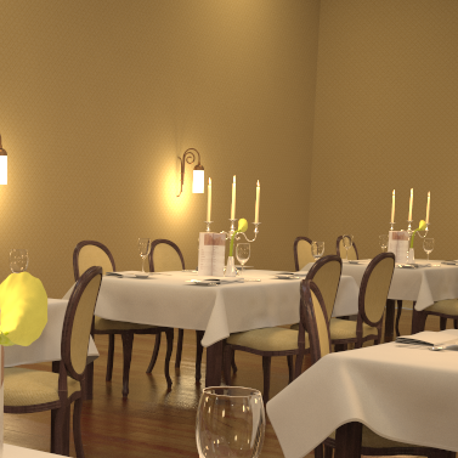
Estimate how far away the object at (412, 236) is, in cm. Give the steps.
Opposite edges: (421, 219), (412, 264)
True span ≈ 39.6 cm
Span in pixels = √((421 - 412)² + (264 - 219)²) = 46 px
Focal length ≈ 1080 px
Distance = focal length × true span / span in pixels = 1080 × 39.6 / 46 = 929.7 cm
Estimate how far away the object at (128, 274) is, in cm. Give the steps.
Opposite edges: (107, 273), (149, 276)
True span ≈ 26.5 cm
Span in pixels = √((149 - 107)² + (276 - 273)²) = 42 px
Distance = focal length × true span / span in pixels = 1080 × 26.5 / 42 = 681.4 cm
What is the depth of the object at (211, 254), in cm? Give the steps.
Opposite edges: (212, 232), (210, 276)
True span ≈ 28.8 cm
Span in pixels = √((212 - 210)² + (276 - 232)²) = 44 px
Distance = focal length × true span / span in pixels = 1080 × 28.8 / 44 = 706.9 cm
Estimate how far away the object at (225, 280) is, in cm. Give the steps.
Opposite edges: (200, 282), (245, 279)
True span ≈ 26.9 cm
Span in pixels = √((245 - 200)² + (282 - 279)²) = 45 px
Distance = focal length × true span / span in pixels = 1080 × 26.9 / 45 = 645.6 cm
